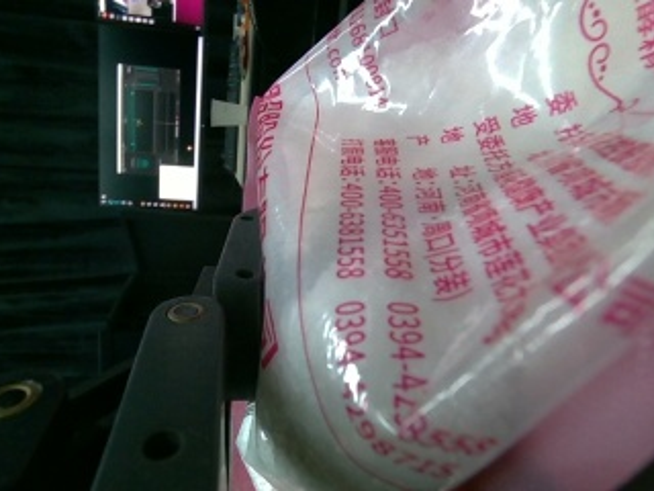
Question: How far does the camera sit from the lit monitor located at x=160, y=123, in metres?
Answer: 1.78m

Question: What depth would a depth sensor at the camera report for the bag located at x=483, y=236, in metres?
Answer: 0.08m

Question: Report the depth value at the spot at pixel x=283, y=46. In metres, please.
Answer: 1.22m

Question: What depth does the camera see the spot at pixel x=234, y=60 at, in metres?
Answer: 1.59m

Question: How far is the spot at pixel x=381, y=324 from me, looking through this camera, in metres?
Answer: 0.07m

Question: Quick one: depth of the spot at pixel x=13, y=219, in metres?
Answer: 2.01m

